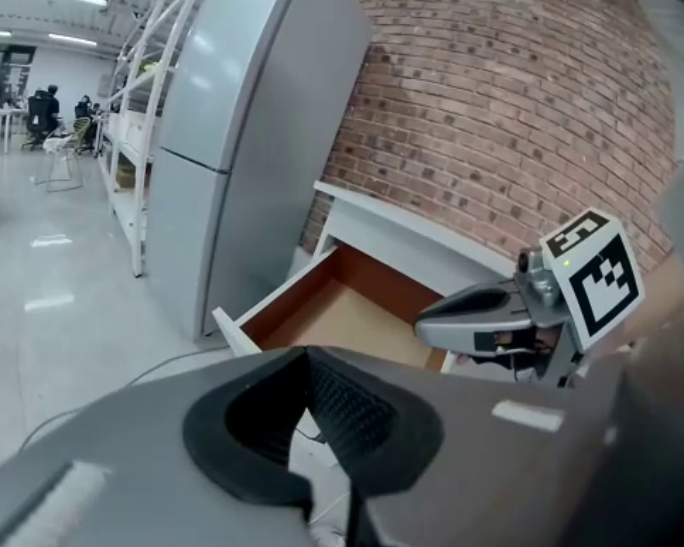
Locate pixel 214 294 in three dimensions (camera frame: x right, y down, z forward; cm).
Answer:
(-45.0, 8.6, 67.8)

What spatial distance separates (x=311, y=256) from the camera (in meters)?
1.095

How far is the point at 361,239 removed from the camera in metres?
0.392

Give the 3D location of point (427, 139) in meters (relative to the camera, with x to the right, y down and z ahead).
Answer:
(0.362, -0.526, 0.745)

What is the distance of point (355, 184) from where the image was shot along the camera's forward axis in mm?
917

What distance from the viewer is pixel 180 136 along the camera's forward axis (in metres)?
0.476

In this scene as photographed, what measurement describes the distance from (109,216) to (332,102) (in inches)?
71.62

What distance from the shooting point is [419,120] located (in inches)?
28.97

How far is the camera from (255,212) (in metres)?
0.652

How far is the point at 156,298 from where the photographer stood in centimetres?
78.6

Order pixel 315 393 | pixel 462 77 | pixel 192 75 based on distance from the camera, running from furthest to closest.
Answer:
pixel 462 77, pixel 192 75, pixel 315 393

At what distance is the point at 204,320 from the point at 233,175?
0.547m

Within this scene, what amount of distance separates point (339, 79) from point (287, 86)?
312 mm

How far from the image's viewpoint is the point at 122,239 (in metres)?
0.945

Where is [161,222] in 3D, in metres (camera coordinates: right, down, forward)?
(-0.680, -0.179, 0.622)

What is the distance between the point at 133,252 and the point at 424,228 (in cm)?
123.4

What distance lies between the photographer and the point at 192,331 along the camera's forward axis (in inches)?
27.29

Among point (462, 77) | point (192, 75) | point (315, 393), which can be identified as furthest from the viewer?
point (462, 77)

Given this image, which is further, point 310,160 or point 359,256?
point 310,160

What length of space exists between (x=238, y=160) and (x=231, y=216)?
0.173m

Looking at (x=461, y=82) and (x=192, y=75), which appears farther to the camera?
(x=461, y=82)

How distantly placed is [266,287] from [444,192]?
880 millimetres
